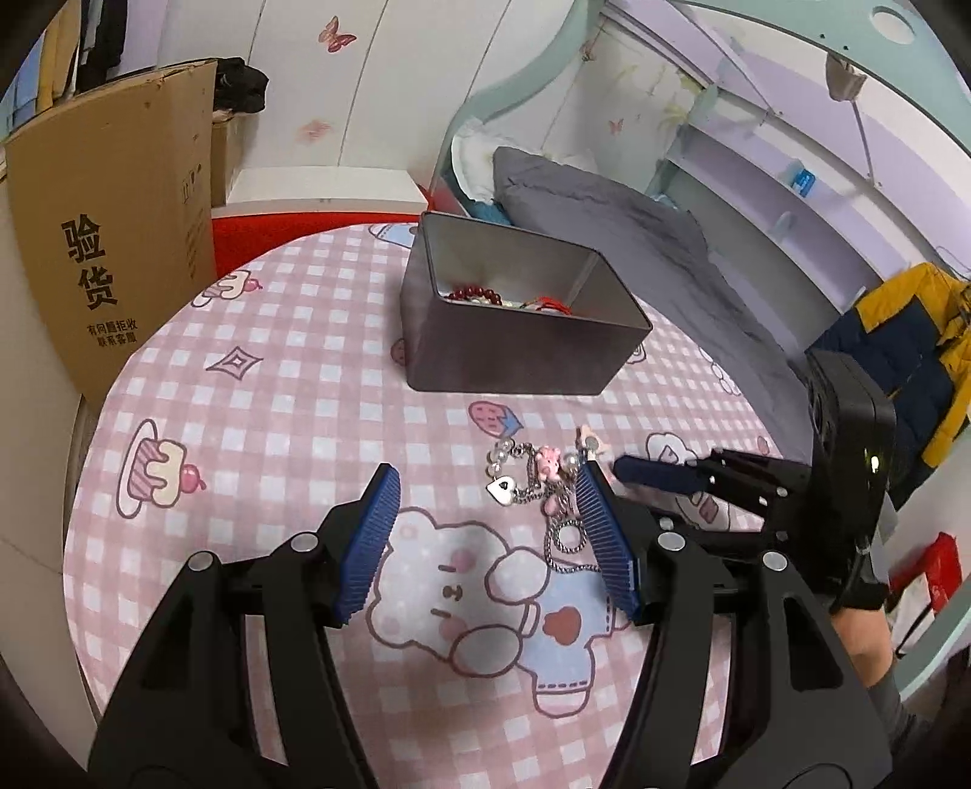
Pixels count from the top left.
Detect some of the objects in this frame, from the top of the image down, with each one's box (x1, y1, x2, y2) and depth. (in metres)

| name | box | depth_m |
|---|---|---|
| brown cardboard box | [211, 111, 248, 208] | 0.628 |
| white pillow | [451, 118, 538, 204] | 1.155 |
| gray blanket | [494, 147, 812, 462] | 1.160 |
| white pillow | [548, 149, 600, 175] | 1.422 |
| gray rectangular box | [401, 212, 652, 395] | 0.192 |
| red bead bracelet | [446, 285, 502, 305] | 0.278 |
| silver charm bracelet | [486, 436, 600, 574] | 0.198 |

